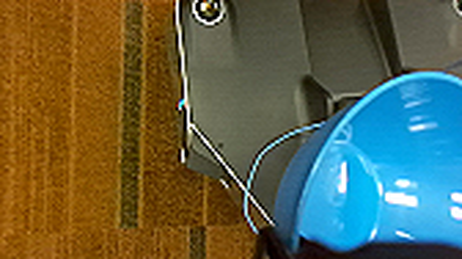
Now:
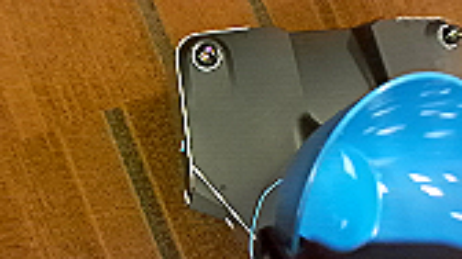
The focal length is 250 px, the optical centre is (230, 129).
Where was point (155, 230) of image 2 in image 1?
[126, 128]
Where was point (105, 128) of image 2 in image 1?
[120, 13]
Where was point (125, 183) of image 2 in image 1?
[116, 72]
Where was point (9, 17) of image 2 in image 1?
out of view
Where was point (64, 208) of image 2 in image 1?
[51, 68]
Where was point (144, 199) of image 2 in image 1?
[128, 96]
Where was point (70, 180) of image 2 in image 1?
[67, 46]
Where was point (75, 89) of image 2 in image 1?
out of view
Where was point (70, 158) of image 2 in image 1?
[75, 25]
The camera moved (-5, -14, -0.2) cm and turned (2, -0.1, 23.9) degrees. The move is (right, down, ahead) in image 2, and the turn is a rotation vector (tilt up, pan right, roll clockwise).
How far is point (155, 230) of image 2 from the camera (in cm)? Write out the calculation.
Same point in image 1: (126, 128)
Lens distortion: small
Corrected for the turn = (126, 128) rotated by (-2, 0.1, -23.9) degrees = (136, 179)
Shift in y = 179 - 230 = -51 px
Pixels from centre = 179 - 129 = 50 px
Depth = (focal length * move down - pixels from centre * move ahead) / shift = (250 * (-14) - 50 * (-0.2)) / (-51) = (-3500 - (-10)) / (-51) = -3490 / (-51) = 68.4 cm
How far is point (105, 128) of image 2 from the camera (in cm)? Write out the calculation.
Same point in image 1: (120, 13)
Lens distortion: small
Corrected for the turn = (120, 13) rotated by (-2, 0.1, -23.9) degrees = (87, 77)
Shift in y = 77 - 128 = -51 px
Pixels from centre = 77 - 129 = -52 px
Depth = (focal length * move down - pixels from centre * move ahead) / shift = (250 * (-14) - (-52) * (-0.2)) / (-51) = (-3500 - 10.4) / (-51) = -3510.4 / (-51) = 68.8 cm
